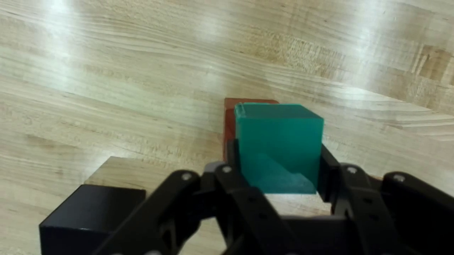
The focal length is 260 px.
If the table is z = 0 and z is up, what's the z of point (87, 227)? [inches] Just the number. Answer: 2.6
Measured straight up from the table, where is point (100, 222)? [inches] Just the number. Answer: 2.3
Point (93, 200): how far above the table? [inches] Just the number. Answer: 1.1
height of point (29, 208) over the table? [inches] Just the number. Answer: 0.0
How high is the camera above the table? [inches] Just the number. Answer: 9.7
